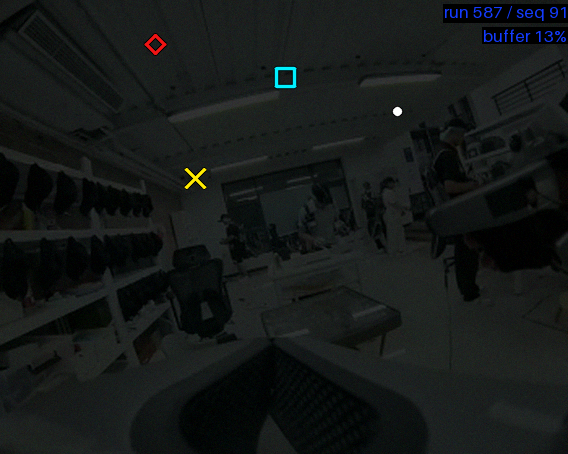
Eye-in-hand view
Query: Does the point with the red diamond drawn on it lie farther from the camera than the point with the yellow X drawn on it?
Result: no
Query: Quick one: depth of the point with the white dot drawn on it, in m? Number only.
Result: 4.20
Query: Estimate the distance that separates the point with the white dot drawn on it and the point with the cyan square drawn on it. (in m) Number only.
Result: 2.79
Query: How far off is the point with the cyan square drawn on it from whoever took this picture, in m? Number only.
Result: 2.45
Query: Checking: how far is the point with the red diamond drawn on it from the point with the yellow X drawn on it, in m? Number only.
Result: 3.32
